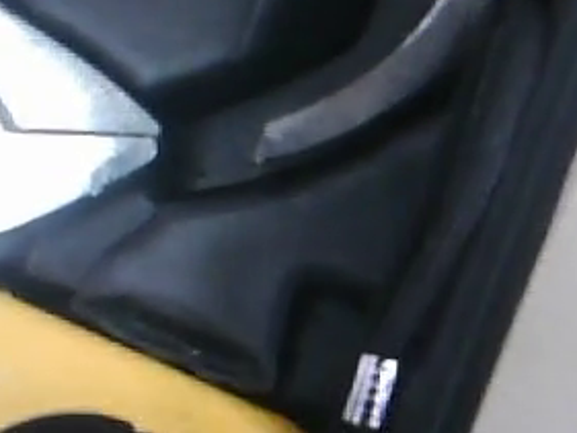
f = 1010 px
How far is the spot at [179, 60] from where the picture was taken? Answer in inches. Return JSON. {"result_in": 5.4}
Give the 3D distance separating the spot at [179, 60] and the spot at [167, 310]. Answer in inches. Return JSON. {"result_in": 1.3}
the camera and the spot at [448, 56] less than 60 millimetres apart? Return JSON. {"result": false}
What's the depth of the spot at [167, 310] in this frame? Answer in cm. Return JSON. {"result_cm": 13.6}
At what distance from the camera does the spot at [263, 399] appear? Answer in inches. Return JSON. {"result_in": 5.4}
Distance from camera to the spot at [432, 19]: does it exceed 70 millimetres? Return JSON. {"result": true}
